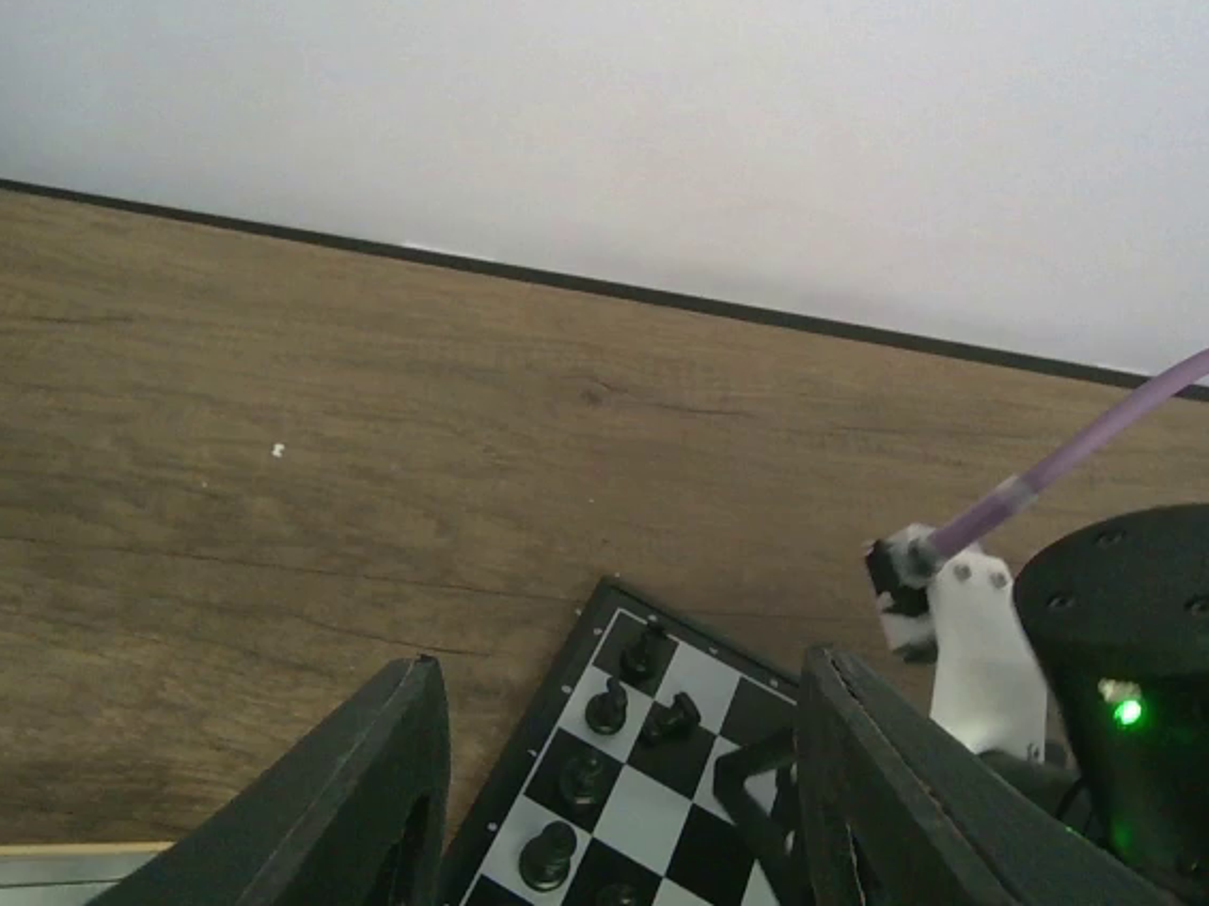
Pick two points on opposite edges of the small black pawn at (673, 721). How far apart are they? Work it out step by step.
Physical size ≈ 2.6 cm
Edge pixels: (648, 742), (694, 704)
Size in the image = √((694 − 648)² + (742 − 704)²) = 60 px
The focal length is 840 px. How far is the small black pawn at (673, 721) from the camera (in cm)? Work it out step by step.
Distance = focal length × physical size / size in the image = 840 × 2.6 / 60 = 36.4 cm
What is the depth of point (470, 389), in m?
0.488
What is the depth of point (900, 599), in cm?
27.0
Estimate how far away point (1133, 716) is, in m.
0.158
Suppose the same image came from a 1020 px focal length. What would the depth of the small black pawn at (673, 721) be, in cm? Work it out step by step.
Distance = focal length × physical size / size in the image = 1020 × 2.6 / 60 = 44.2 cm
